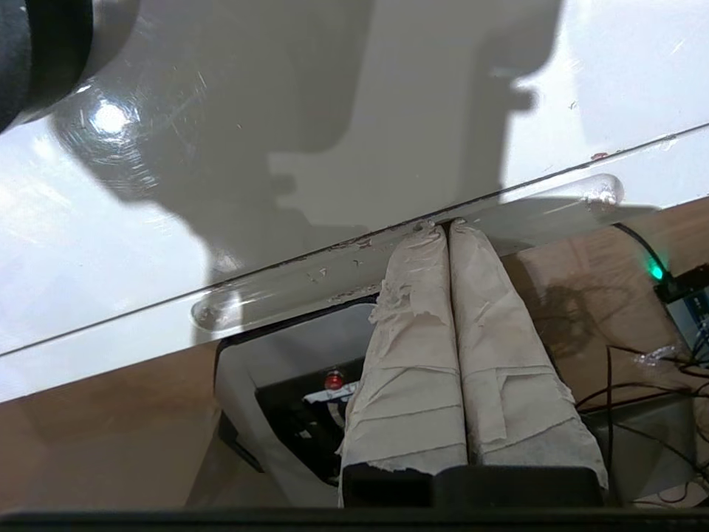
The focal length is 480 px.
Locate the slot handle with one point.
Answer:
[343, 266]

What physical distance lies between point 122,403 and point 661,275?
1225mm

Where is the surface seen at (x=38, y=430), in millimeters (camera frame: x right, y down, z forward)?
(-819, 429, 1318)

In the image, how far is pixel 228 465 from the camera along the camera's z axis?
1.05 meters

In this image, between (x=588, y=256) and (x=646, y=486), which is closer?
(x=588, y=256)

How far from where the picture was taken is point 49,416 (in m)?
1.28

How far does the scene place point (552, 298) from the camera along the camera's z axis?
0.84m

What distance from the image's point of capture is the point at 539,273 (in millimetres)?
815

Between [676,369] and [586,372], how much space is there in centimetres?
18.2

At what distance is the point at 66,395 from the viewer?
4.030 feet

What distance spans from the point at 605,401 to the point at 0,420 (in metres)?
1.51

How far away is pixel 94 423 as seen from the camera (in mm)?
1266

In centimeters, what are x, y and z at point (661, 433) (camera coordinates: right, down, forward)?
(68.8, 37.6, 98.7)

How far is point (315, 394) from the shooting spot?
727 millimetres

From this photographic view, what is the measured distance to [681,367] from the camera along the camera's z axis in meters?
0.90

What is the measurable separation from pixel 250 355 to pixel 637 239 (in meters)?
0.64
